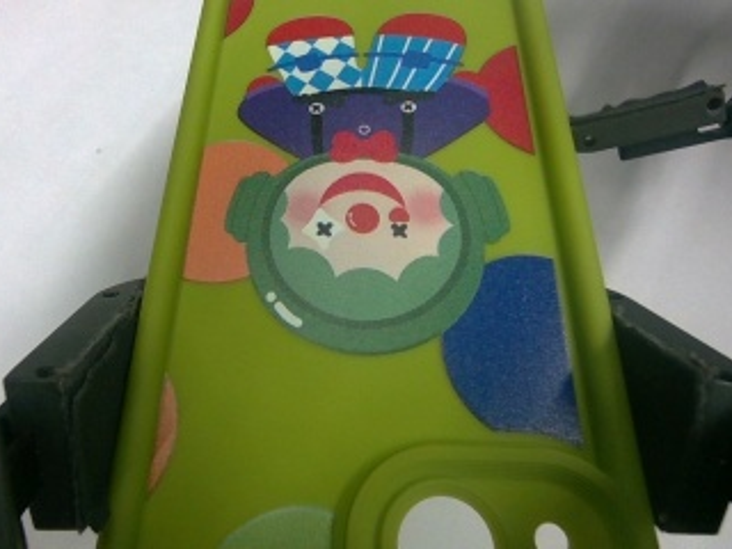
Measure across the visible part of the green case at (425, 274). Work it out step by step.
Actual size ≈ 6.6 cm
Edges: (149, 274), (600, 274)
Apparent size = 600 - 149 = 451 px
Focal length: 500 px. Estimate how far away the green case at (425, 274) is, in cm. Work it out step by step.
Distance = focal length · actual size / apparent size = 500 · 6.6 / 451 = 7.3 cm
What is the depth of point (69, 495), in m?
0.06
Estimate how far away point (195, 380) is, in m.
0.07
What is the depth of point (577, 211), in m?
0.07
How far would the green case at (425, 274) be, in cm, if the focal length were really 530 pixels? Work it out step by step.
Distance = focal length · actual size / apparent size = 530 · 6.6 / 451 = 7.8 cm
